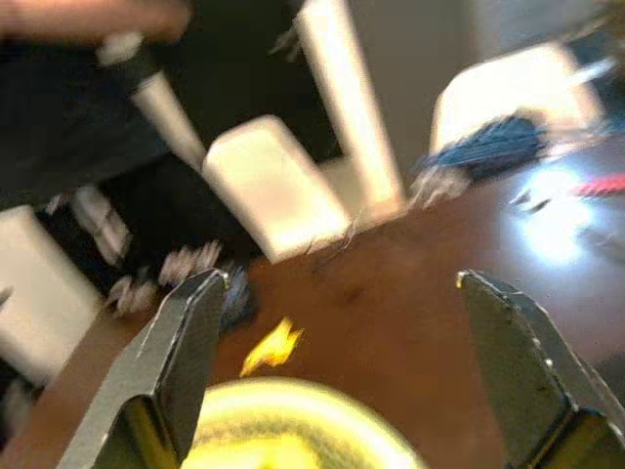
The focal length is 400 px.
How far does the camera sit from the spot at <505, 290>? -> Maybe 94mm.
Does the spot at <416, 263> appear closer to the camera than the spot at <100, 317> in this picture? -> Yes
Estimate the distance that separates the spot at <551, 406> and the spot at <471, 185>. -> That's roughly 897mm.
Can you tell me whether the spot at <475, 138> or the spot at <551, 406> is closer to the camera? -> The spot at <551, 406> is nearer the lens.
